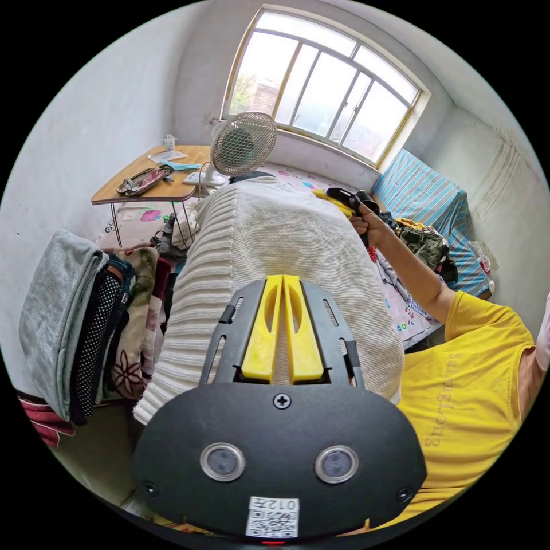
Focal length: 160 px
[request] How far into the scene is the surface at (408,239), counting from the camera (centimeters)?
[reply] 125.1 centimeters.
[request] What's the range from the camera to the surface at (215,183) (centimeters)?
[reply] 56.9 centimeters.
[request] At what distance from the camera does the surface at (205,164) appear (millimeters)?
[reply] 659 millimeters.
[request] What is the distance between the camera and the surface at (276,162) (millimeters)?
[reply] 1837 millimeters.
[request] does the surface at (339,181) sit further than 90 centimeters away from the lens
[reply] Yep.
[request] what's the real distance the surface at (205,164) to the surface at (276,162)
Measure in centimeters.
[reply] 156.9 centimeters.
